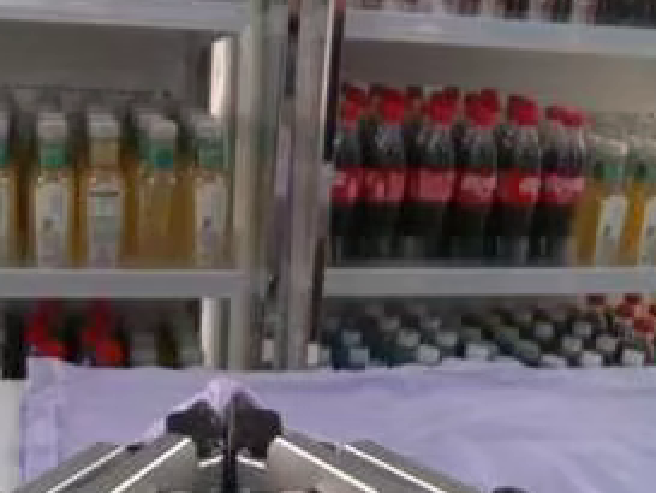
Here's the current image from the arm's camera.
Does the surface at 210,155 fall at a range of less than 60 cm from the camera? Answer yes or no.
no

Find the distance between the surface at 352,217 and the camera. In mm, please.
1156 mm

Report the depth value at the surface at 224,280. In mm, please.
1070 mm

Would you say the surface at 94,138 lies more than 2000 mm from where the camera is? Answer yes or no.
no

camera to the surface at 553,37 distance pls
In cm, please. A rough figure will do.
120 cm

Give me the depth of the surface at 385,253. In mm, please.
1185 mm

